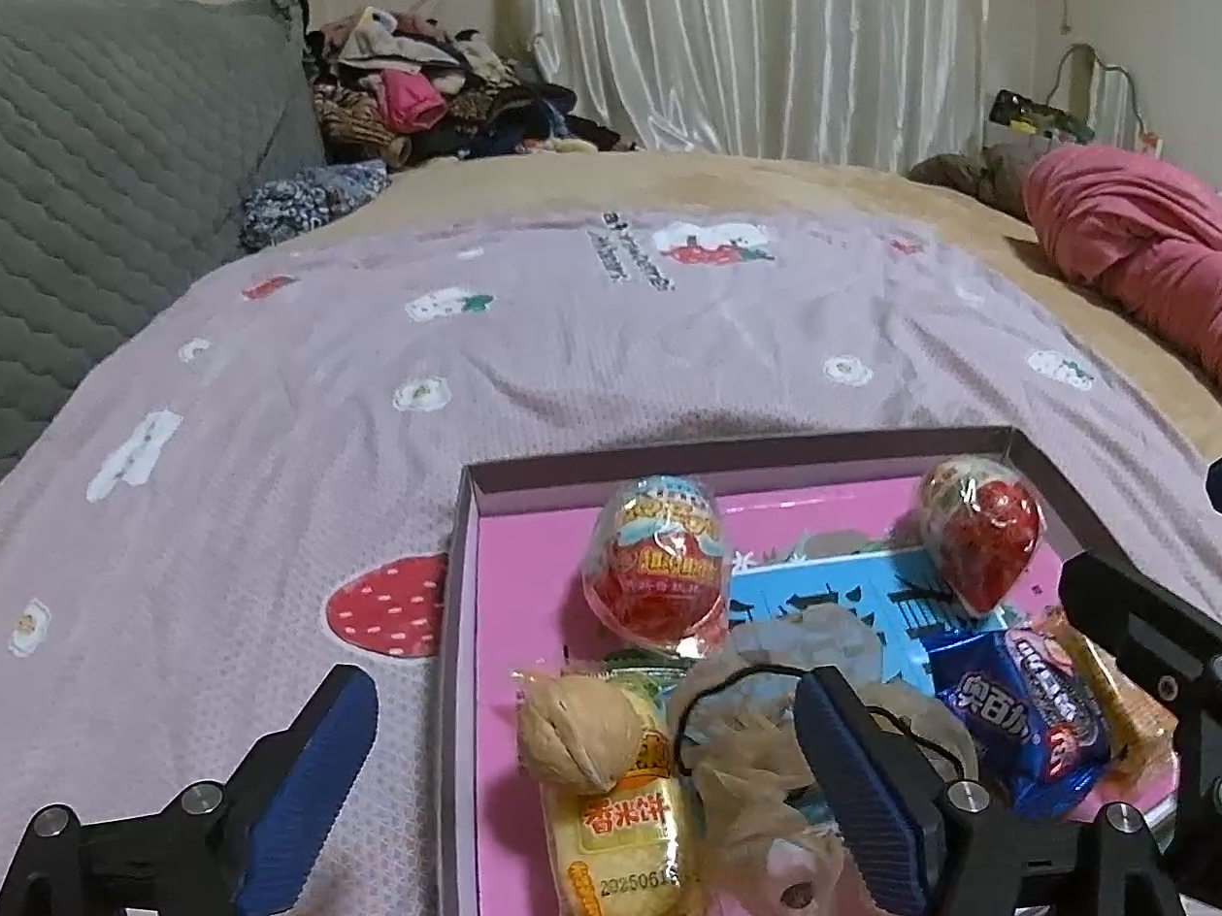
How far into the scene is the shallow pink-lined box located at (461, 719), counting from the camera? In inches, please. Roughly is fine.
7 in.
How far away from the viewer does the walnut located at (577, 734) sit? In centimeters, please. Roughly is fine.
14 cm.
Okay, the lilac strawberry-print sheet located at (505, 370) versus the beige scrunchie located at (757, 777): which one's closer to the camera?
The beige scrunchie.
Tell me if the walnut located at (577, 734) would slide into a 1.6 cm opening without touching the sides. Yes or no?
No.
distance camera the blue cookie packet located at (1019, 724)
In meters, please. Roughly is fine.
0.14 m.
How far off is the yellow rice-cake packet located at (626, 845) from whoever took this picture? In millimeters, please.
143 mm.
